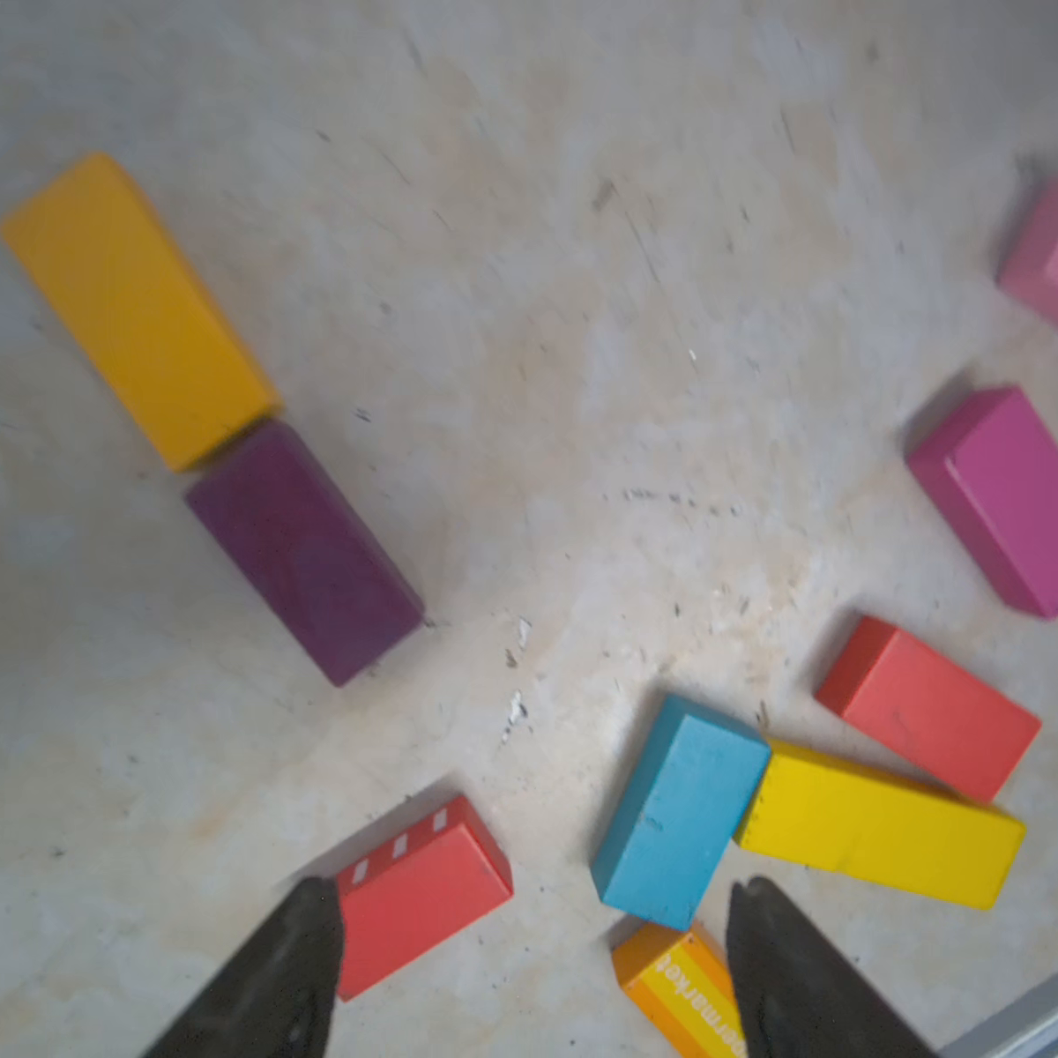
Does the purple block near x=303, y=550 fit in 6.8 cm of space side to side? Reply YES or NO.
=> YES
Next: the red block near x=421, y=894 or the orange-yellow block near x=138, y=312, which is closer to the camera? Tell me briefly.
=> Going with the orange-yellow block.
Estimate depth: the purple block near x=303, y=550. Round it. Answer in a sentence.
=> The purple block near x=303, y=550 sits about 15 cm away.
What's the length of the vector from the red block near x=421, y=894 to the orange-yellow block near x=138, y=312? Round it. Tell me briefly.
=> About 15 cm.
